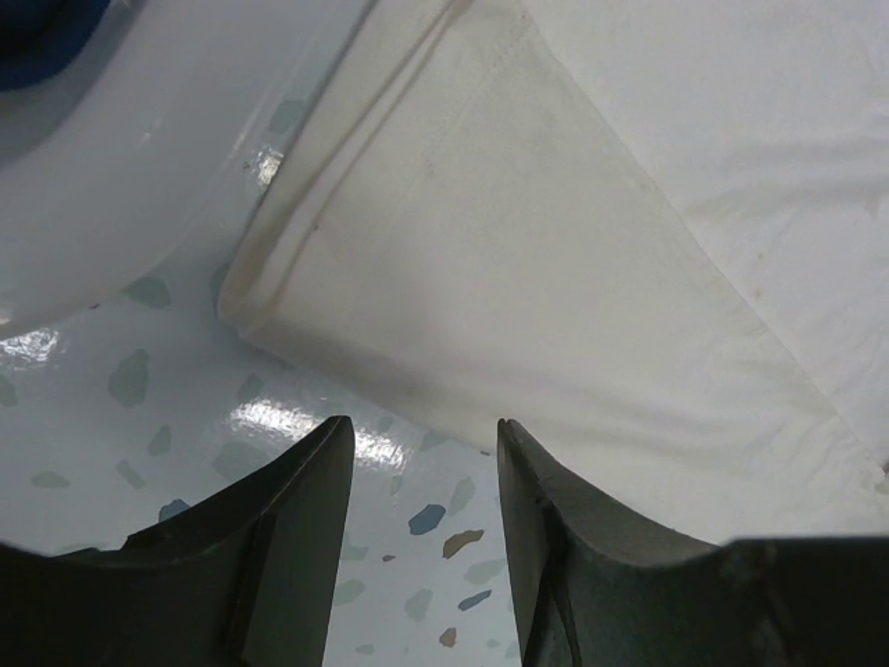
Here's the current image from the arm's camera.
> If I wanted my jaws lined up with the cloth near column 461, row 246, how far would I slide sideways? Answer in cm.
right: 1.1 centimeters
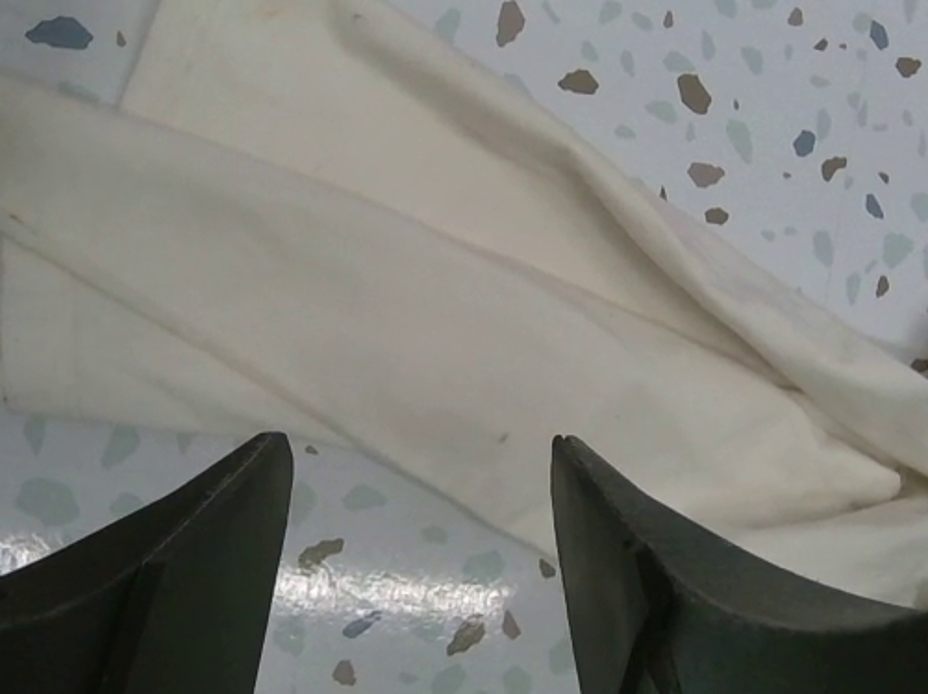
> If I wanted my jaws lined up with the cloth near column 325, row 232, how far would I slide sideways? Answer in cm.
left: 4.2 centimeters
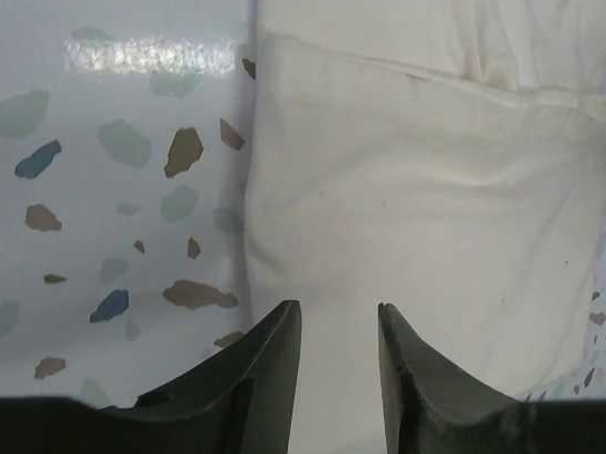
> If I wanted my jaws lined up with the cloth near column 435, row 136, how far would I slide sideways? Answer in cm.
right: 4.8 centimeters
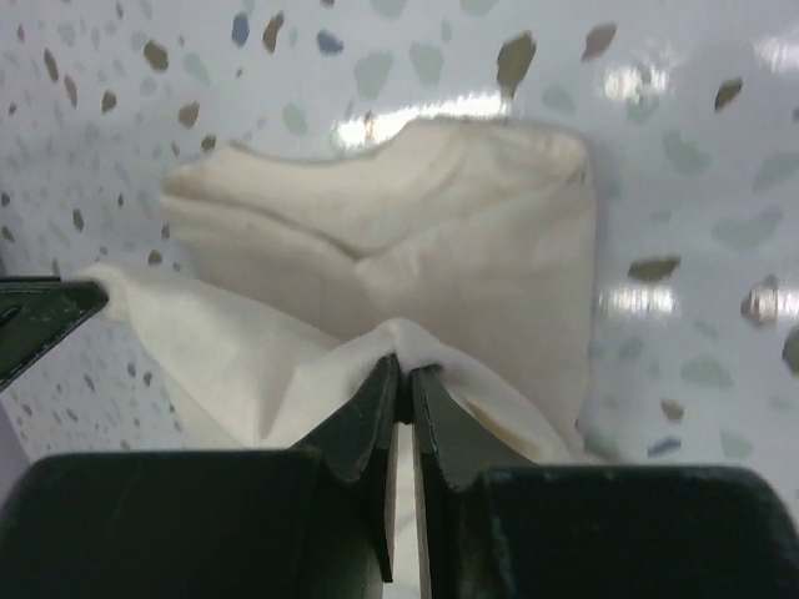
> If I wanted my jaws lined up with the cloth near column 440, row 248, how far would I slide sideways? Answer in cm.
right: 1.6 centimeters
